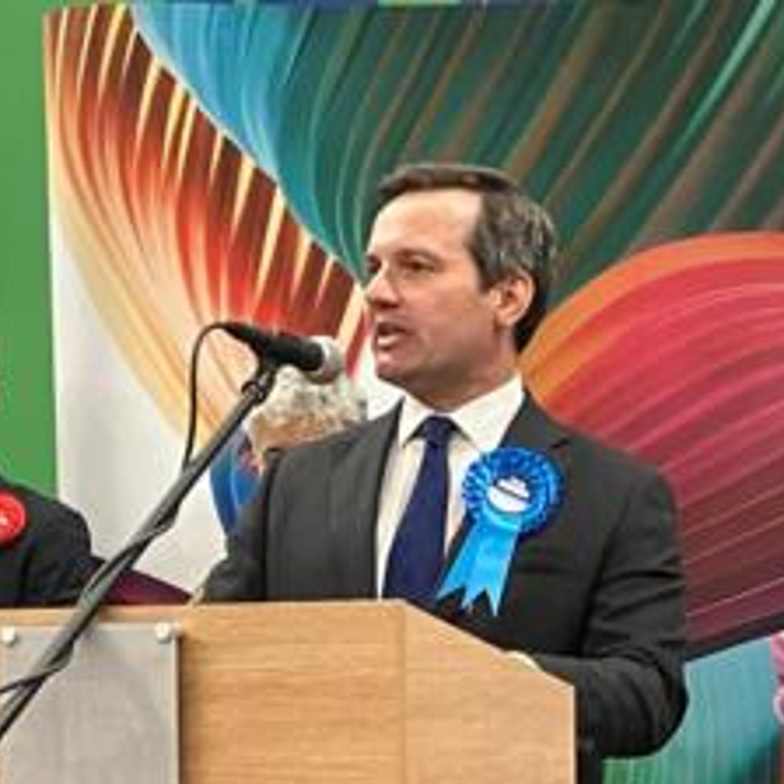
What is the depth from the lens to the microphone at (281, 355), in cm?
292.9
